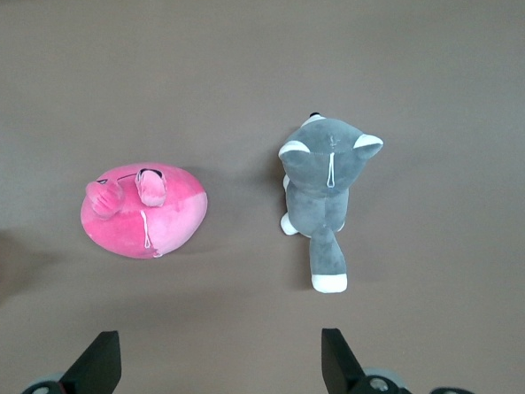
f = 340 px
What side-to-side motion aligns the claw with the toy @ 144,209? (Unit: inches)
left by 4.6
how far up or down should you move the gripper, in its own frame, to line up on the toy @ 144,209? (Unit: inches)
up by 1.1
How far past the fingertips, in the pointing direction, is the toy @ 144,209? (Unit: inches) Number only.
11.7
